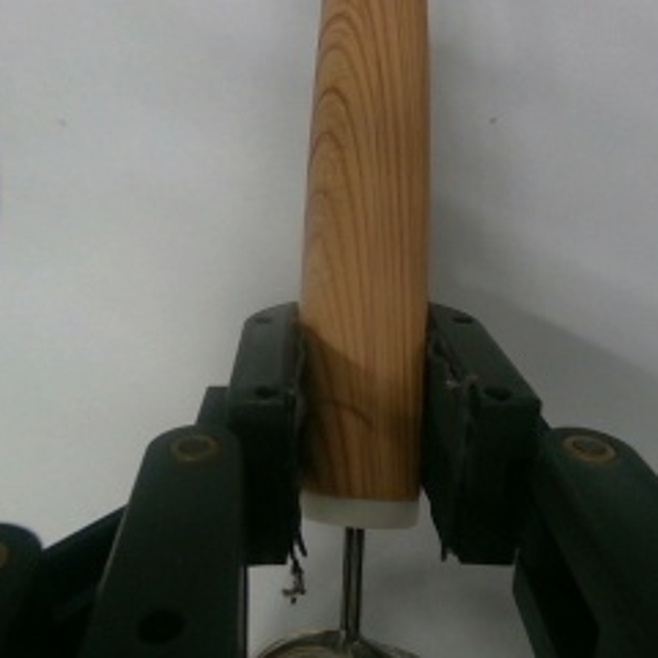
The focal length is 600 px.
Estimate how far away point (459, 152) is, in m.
0.134
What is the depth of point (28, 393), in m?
0.144
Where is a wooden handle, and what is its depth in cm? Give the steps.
Position in the image: (366, 242)
Endpoints: (306, 249), (427, 251)
Size in the image = √((427 - 306)² + (251 - 249)²) = 121 px
Real size ≈ 1.9 cm
Depth = focal length · real size / size in the image = 600 · 1.9 / 121 = 9.4 cm
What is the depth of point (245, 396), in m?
0.076
